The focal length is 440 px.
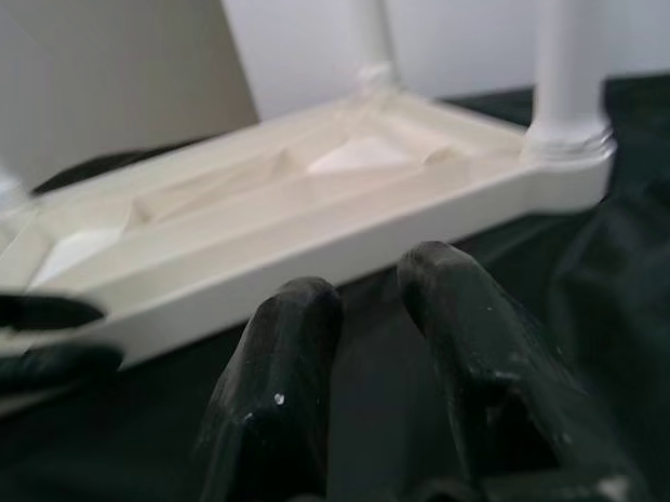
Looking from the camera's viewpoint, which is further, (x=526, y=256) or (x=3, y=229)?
(x=3, y=229)

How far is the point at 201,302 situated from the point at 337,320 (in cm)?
15.9

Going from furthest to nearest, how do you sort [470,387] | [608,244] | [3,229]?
[3,229] → [608,244] → [470,387]

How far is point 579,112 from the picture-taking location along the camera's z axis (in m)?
0.239

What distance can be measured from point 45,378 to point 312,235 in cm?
15.6

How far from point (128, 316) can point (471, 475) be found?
200mm

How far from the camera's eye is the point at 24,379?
0.193 meters

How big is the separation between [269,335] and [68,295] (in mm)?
205

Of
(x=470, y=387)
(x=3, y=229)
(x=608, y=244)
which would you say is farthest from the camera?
(x=3, y=229)

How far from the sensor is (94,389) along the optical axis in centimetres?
20.9

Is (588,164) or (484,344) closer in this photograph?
(484,344)

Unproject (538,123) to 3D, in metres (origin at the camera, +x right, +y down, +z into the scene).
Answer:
(0.119, -0.074, 0.253)

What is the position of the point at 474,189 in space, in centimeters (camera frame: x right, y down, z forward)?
(8.0, -3.5, 25.0)

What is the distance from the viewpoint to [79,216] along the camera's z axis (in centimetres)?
39.4

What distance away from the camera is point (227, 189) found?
16.42 inches

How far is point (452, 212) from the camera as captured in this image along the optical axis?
0.829 ft

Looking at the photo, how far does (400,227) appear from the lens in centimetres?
24.8

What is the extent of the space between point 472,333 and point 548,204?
233 millimetres

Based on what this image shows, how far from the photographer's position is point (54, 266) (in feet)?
1.173

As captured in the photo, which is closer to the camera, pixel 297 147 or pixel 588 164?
pixel 588 164

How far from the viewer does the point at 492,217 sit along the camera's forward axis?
10.37 inches

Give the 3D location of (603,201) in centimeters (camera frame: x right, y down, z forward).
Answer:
(16.3, -3.0, 26.5)

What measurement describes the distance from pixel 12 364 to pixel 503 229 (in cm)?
26.2
